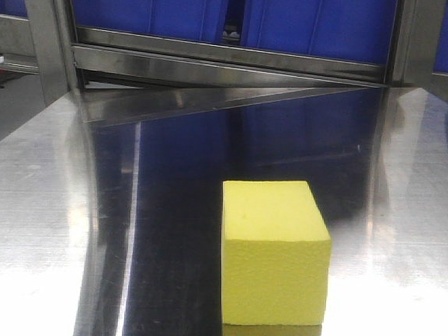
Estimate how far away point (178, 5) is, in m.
0.722
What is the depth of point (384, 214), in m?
0.324
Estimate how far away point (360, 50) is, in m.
0.739
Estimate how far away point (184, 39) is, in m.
0.738
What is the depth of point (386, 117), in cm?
70.8
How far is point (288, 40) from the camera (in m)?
0.740
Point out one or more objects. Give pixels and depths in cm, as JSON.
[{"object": "stainless steel shelf frame", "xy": [113, 78], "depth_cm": 76.7}]
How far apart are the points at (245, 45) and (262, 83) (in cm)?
10.5
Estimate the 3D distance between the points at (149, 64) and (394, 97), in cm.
44.5
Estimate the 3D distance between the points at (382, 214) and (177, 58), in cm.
50.4
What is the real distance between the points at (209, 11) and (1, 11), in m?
0.408
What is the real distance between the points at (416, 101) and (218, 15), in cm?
39.6
